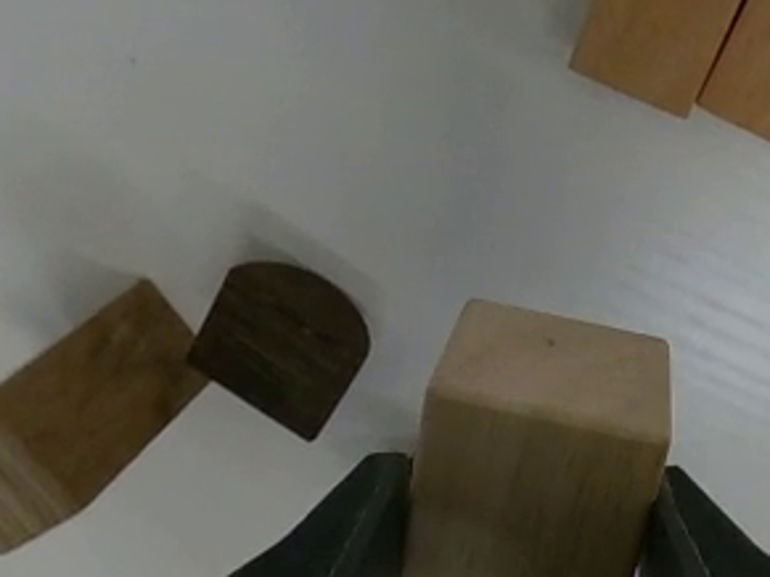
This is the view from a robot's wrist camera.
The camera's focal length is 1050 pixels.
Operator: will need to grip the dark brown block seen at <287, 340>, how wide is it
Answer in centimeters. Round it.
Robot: 3cm.
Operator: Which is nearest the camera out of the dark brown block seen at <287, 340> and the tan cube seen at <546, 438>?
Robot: The tan cube.
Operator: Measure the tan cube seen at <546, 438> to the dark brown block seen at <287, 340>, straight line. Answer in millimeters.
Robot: 121mm.
